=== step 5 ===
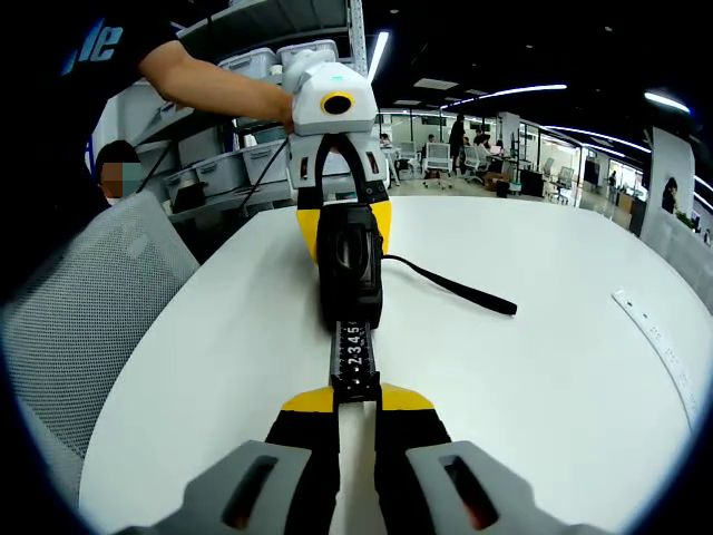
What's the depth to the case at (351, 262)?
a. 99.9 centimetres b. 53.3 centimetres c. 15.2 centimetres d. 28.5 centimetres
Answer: c
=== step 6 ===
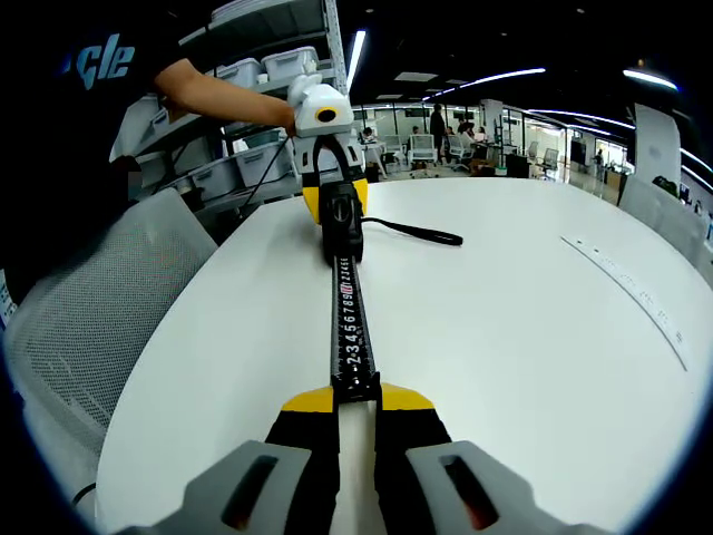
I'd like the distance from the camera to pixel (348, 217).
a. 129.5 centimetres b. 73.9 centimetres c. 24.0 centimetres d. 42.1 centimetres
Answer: c
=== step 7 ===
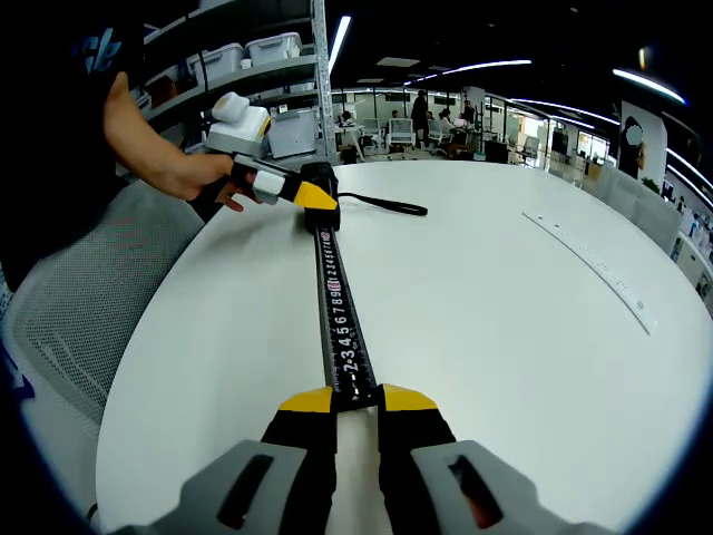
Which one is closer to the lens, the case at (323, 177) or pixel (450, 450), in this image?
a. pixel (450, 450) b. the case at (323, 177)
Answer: a
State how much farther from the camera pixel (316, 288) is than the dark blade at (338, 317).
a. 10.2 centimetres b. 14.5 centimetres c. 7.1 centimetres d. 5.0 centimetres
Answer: d
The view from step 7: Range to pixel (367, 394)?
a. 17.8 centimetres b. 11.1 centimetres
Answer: b
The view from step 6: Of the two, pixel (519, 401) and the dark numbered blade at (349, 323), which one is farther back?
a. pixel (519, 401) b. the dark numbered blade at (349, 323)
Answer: b
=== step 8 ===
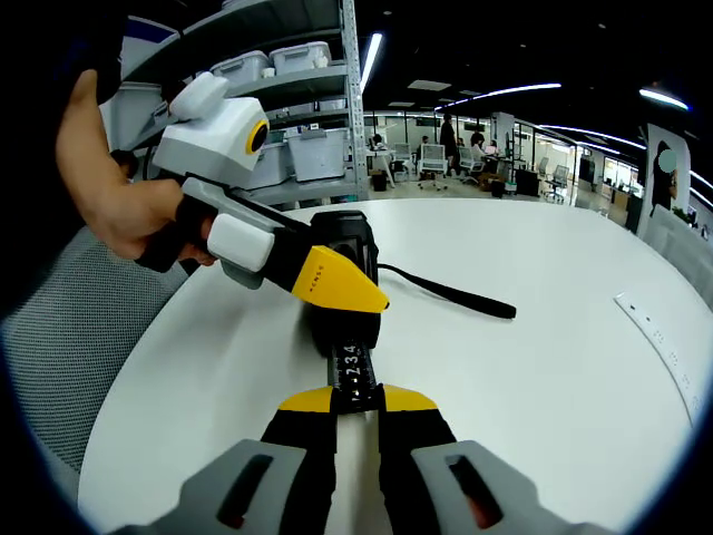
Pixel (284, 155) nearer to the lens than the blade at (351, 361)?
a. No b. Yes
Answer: a
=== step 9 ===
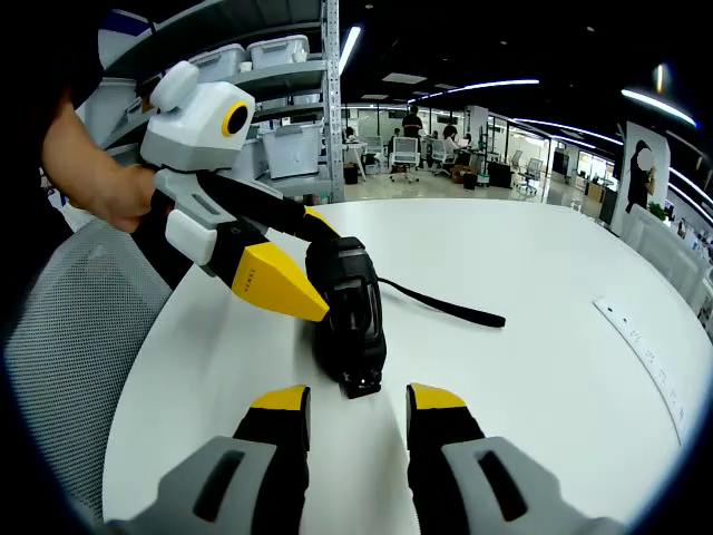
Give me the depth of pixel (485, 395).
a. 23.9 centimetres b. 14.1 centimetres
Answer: b
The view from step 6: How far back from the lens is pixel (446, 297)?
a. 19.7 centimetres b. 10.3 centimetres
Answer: a
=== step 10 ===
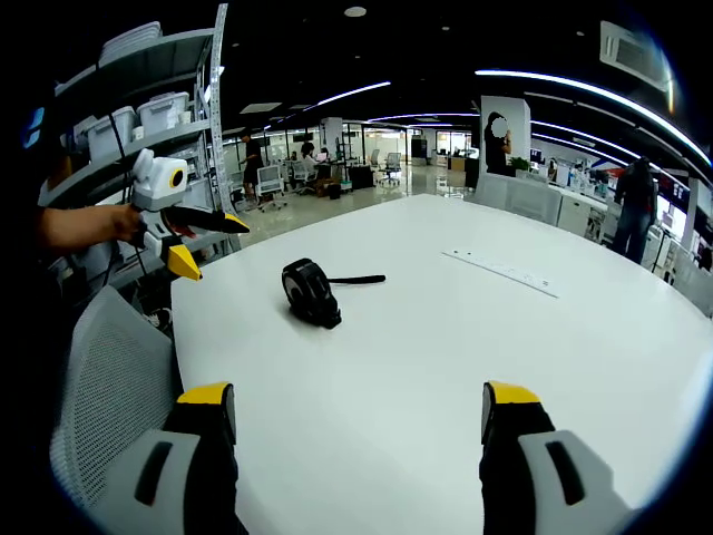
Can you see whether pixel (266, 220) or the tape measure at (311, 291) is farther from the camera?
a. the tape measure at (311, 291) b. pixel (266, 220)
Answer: b
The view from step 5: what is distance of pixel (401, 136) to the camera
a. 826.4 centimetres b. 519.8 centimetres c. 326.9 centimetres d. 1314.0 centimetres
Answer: b
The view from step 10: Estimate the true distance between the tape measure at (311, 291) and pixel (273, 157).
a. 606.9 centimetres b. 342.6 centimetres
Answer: a
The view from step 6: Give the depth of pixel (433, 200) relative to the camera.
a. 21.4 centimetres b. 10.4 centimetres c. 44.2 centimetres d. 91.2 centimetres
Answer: c
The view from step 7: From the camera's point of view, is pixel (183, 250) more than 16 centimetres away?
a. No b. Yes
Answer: b
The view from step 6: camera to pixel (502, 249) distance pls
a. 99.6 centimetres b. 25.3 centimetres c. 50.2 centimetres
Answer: b
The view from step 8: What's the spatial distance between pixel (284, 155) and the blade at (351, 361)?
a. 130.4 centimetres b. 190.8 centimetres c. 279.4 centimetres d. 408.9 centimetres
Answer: a
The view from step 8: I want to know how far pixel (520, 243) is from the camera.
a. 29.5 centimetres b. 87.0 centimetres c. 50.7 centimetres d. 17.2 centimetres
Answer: a
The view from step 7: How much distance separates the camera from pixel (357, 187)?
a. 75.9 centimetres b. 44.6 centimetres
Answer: b
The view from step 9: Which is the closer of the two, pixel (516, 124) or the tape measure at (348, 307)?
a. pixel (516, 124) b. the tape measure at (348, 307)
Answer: b
